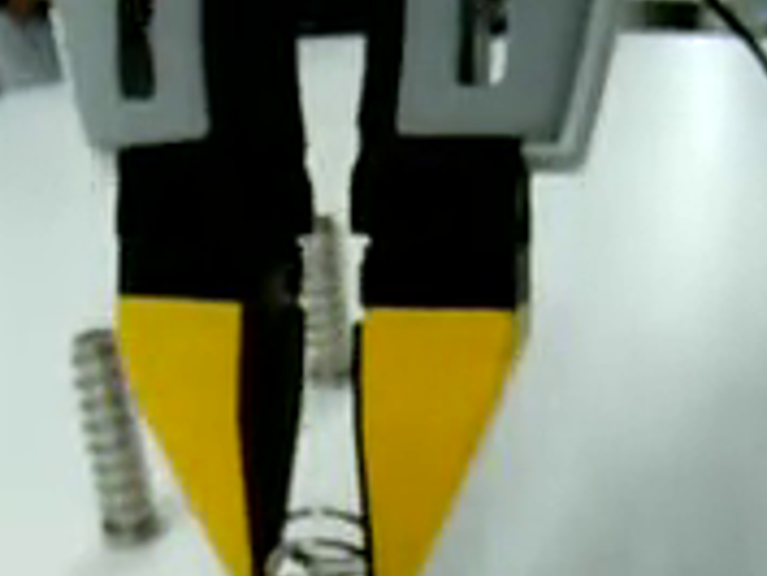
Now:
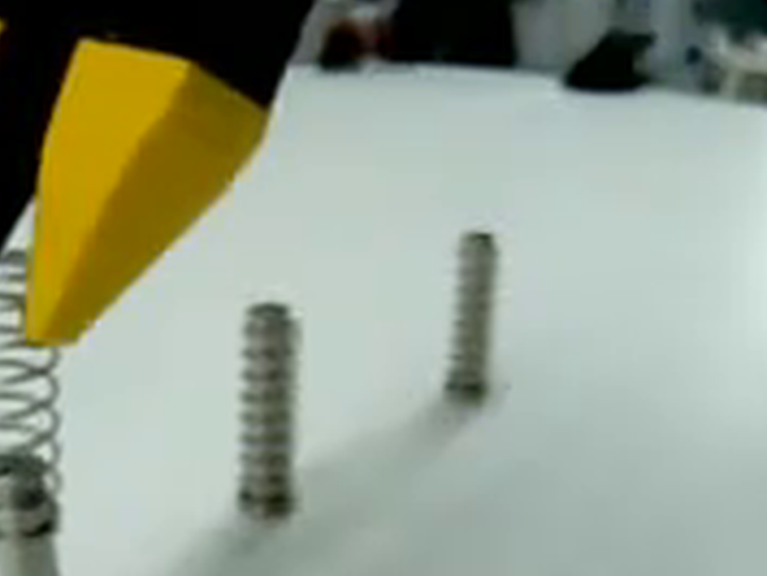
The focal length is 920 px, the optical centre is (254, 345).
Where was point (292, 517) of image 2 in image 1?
[163, 539]
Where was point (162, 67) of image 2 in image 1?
moved
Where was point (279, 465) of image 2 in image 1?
[138, 489]
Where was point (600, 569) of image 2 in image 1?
[482, 549]
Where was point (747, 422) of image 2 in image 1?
[630, 365]
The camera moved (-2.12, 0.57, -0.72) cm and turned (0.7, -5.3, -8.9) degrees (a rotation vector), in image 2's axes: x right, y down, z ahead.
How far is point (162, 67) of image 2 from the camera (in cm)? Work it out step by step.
Same point in image 1: it moved, so can't triangulate
Depth by eye ≈ 11.7 cm
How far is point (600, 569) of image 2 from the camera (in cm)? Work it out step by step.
Same point in image 1: (482, 549)
Lens distortion: too large to triangulate
Depth by eye ≈ 22.3 cm
